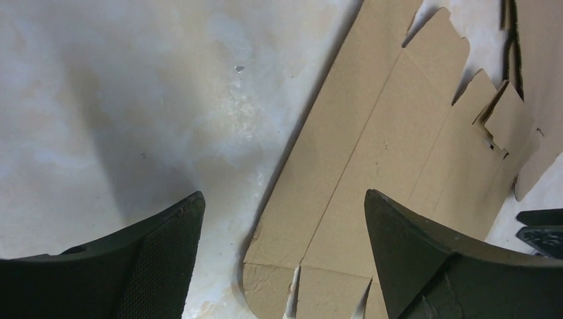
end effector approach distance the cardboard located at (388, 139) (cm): 7.5
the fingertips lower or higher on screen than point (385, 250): higher
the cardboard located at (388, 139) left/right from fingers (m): right 0.079
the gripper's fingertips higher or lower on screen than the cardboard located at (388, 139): lower
